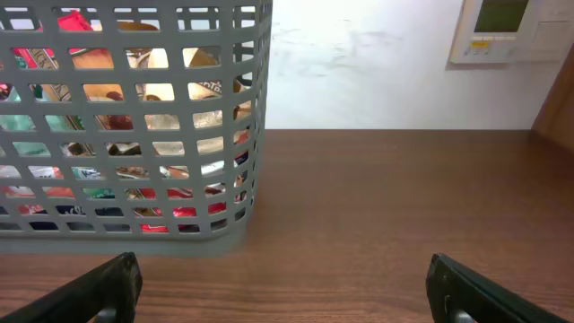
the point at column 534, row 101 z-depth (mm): 602
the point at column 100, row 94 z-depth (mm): 207
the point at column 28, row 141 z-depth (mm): 220
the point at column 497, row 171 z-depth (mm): 477
